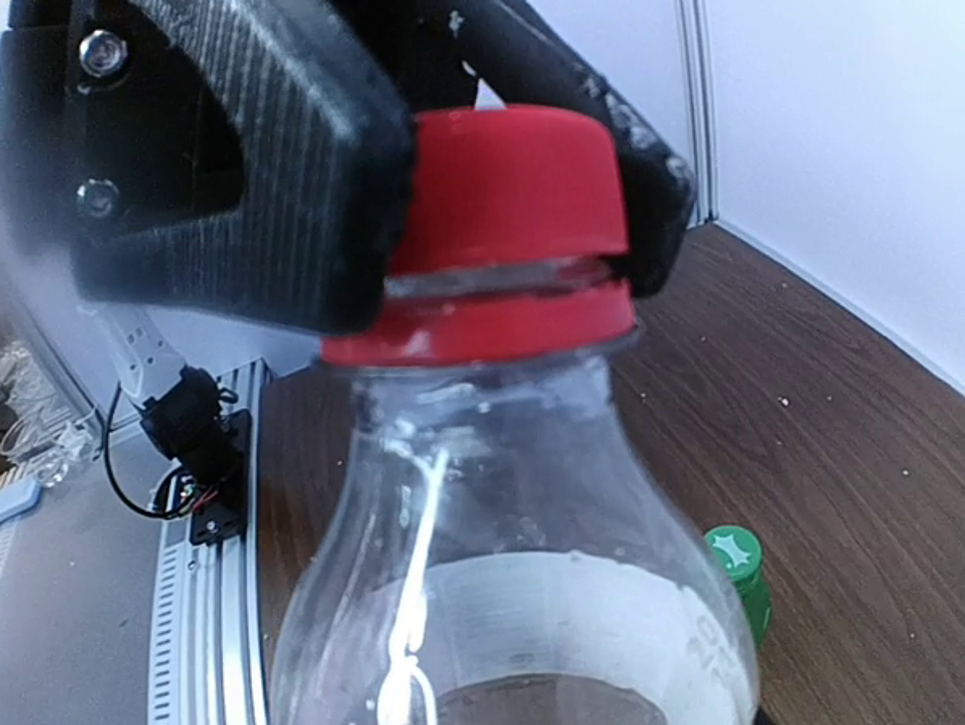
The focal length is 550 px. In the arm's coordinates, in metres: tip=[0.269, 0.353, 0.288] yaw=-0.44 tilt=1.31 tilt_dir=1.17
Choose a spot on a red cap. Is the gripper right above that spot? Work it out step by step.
Red cap: at (505, 178)
Where the gripper would land: (529, 677)
Gap right in the image ≈ 0.013 m, after correcting for the viewing angle (in raw pixels, the point is left of the landing spot)
Gap up in the image ≈ 0.014 m
Image right, in the arm's axes = (cos(yaw), sin(yaw)) = (cos(-0.44), sin(-0.44)) = (0.905, -0.426)
Image up, in the arm's axes = (-sin(yaw), cos(yaw)) = (0.426, 0.905)
Move = gap right * image right + gap up * image up = 0.013 * (0.905, -0.426) + 0.014 * (0.426, 0.905) = (0.018, 0.007) m
Goal = tip + move = (0.269, 0.353) + (0.018, 0.007) = (0.287, 0.360) m
Length of the move = sqrt(0.018^2 + 0.007^2) = 0.019 m
Lined up (within 0.02 m)? 0.019 < 0.02, so yes
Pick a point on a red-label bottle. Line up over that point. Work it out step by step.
Red-label bottle: at (513, 630)
Where the gripper would land: (529, 677)
Gap right in the image ≈ 0.006 m, after correcting for the viewing angle (in raw pixels, the point is left of the landing spot)
Gap up in the image ≈ -0.011 m, after correcting for the viewing angle (in raw pixels, the point is above the landing spot)
Image right, in the arm's axes = (cos(yaw), sin(yaw)) = (cos(-0.44), sin(-0.44)) = (0.905, -0.426)
Image up, in the arm's axes = (-sin(yaw), cos(yaw)) = (0.426, 0.905)
Move = gap right * image right + gap up * image up = 0.006 * (0.905, -0.426) + (-0.011) * (0.426, 0.905) = (0.001, -0.013) m
Goal = tip + move = (0.269, 0.353) + (0.001, -0.013) = (0.270, 0.340) m
Length of the move = sqrt(0.001^2 + (-0.013)^2) = 0.013 m
Lined up before the move (within 0.02 m)? 0.013 < 0.02, so yes
